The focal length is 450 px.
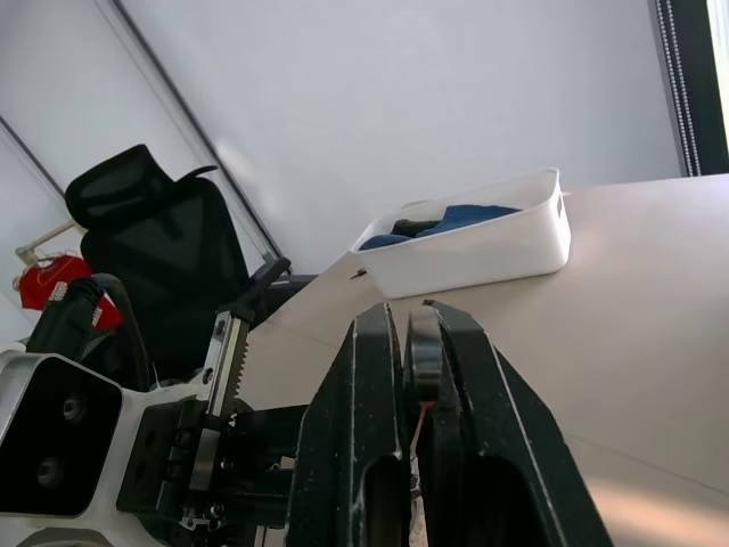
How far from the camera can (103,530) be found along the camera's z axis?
14.3 centimetres

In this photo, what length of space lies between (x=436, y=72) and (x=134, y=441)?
2.695 feet

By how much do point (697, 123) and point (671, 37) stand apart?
11.4 centimetres

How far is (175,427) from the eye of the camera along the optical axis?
0.16 metres

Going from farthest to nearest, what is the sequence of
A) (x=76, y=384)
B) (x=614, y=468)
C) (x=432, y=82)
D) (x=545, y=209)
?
(x=432, y=82) → (x=545, y=209) → (x=614, y=468) → (x=76, y=384)

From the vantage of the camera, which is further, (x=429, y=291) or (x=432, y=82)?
(x=432, y=82)

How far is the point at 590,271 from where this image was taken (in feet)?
1.49

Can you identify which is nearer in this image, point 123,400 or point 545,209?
point 123,400

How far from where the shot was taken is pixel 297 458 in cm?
6.0

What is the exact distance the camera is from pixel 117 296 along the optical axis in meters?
0.18

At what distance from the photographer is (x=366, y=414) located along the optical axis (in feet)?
0.20

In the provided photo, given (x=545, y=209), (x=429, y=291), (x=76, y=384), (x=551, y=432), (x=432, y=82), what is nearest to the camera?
(x=551, y=432)

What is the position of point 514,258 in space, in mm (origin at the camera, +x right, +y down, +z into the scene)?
(161, -16, 465)

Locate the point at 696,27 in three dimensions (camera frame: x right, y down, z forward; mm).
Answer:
(404, -294, 533)

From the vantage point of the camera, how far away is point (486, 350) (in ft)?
0.25

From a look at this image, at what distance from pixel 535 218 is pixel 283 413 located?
1.163ft

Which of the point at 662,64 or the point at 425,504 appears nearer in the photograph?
the point at 425,504

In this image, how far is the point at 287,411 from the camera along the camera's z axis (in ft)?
0.54

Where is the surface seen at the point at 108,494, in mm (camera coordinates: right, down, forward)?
(-83, 73, 147)

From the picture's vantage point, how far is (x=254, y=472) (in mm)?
158

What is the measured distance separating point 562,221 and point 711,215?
0.450 feet

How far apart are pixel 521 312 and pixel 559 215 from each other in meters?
0.11
